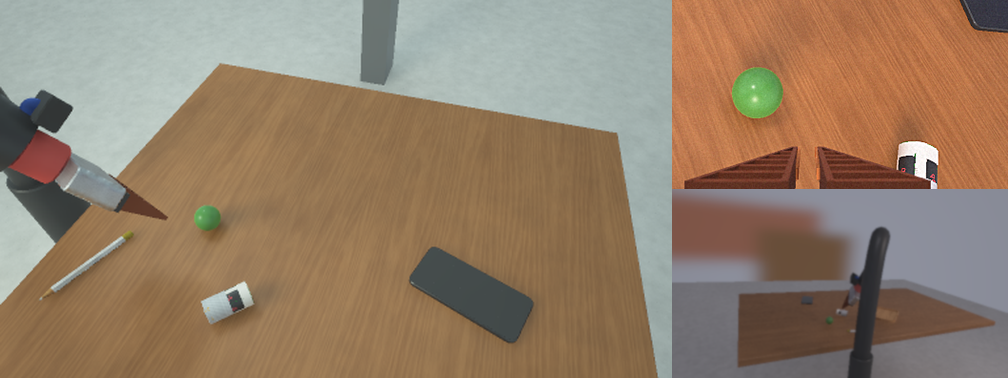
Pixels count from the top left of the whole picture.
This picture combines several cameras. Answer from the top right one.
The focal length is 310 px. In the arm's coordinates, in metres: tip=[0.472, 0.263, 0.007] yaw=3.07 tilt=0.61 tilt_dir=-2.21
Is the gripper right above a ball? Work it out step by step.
Ball: pixel (757, 93)
Going straight down, the gripper lands at: (766, 177)
Offset right in the picture ≈ -0.020 m
Offset up in the picture ≈ 0.052 m
Picture right, in the arm's axes = (cos(yaw), sin(yaw)) = (cos(3.07), sin(3.07)) = (-0.997, 0.072)
Picture up, in the arm's axes = (-sin(yaw), cos(yaw)) = (-0.072, -0.997)
Move = offset right × picture right + offset up × picture up = -0.020 × (-0.997, 0.072) + 0.052 × (-0.072, -0.997) = (0.016, -0.053) m
Target = tip + move = (0.472, 0.263) + (0.016, -0.053) = (0.488, 0.210) m
Length of the move = √(0.016² + (-0.053)²) = 0.055 m
Lined up (within 0.02 m)? 0.055 ≥ 0.02, so no
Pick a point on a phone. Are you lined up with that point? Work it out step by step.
Phone: pixel (1000, 11)
Going straight down, the gripper lands at: (766, 177)
Offset right in the picture ≈ 0.327 m
Offset up in the picture ≈ 0.241 m
Picture right, in the arm's axes = (cos(yaw), sin(yaw)) = (cos(3.07), sin(3.07)) = (-0.997, 0.072)
Picture up, in the arm's axes = (-sin(yaw), cos(yaw)) = (-0.072, -0.997)
Move = offset right × picture right + offset up × picture up = 0.327 × (-0.997, 0.072) + 0.241 × (-0.072, -0.997) = (-0.343, -0.217) m
Target = tip + move = (0.472, 0.263) + (-0.343, -0.217) = (0.129, 0.046) m
Length of the move = √((-0.343)² + (-0.217)²) = 0.406 m
Lined up (within 0.02 m)? 0.406 ≥ 0.02, so no
